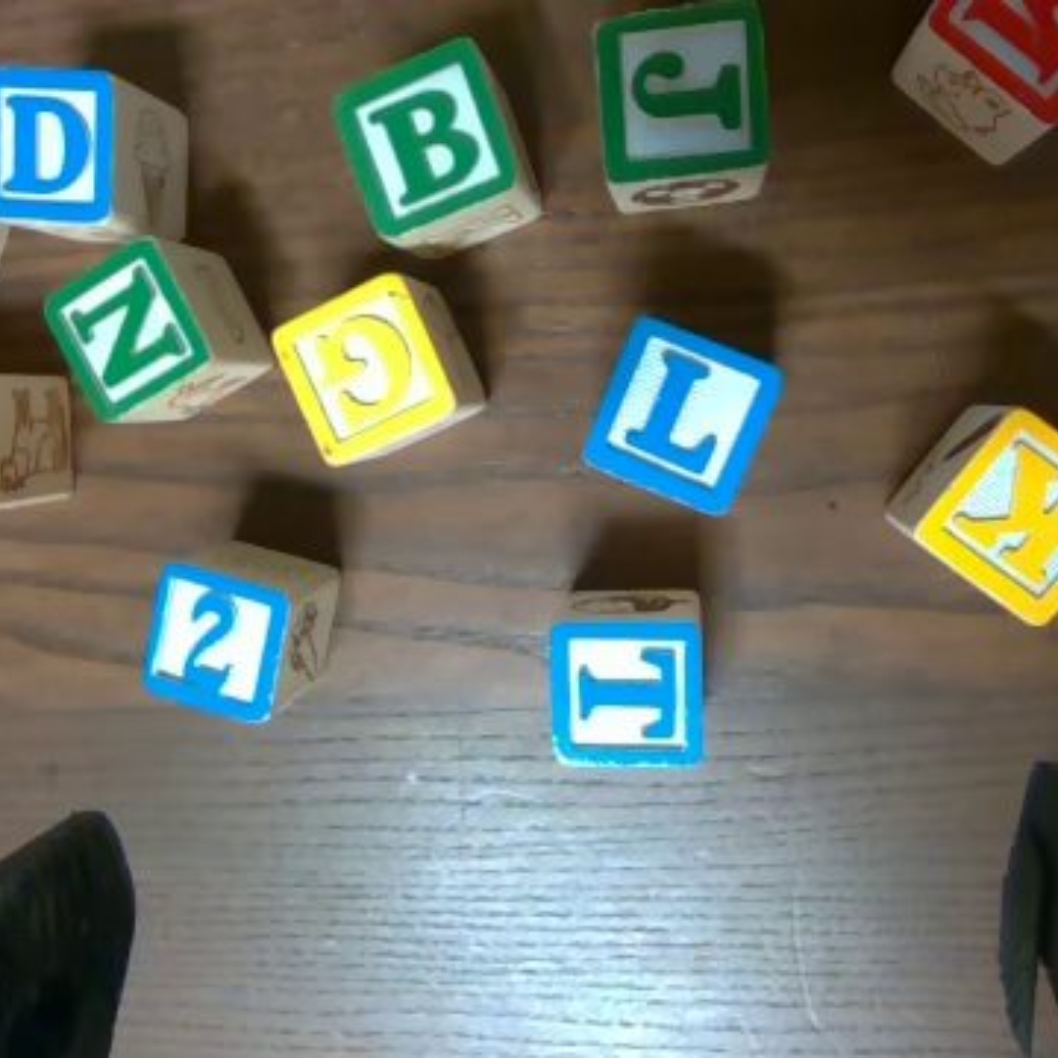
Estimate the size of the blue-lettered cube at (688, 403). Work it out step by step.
Physical span ≈ 3.0 cm
Endpoints: (653, 492), (713, 342)
Apparent span = √((713 - 653)² + (492 - 342)²) = 162 px
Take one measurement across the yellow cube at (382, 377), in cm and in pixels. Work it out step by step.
Physical span ≈ 3.2 cm
Endpoints: (345, 296), (412, 442)
Apparent span = √((412 - 345)² + (442 - 296)²) = 161 px
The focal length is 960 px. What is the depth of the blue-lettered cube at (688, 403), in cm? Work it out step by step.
Depth = focal length × physical span / apparent span = 960 × 3.0 / 162 = 17.8 cm
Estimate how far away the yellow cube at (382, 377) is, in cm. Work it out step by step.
Depth = focal length × physical span / apparent span = 960 × 3.2 / 161 = 19.1 cm
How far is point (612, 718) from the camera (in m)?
0.190
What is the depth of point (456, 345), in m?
0.206
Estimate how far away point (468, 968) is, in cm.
23.6
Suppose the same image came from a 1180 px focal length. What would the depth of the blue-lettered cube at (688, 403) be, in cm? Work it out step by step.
Depth = focal length × physical span / apparent span = 1180 × 3.0 / 162 = 21.9 cm
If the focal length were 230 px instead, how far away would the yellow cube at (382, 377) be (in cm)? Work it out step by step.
Depth = focal length × physical span / apparent span = 230 × 3.2 / 161 = 4.6 cm
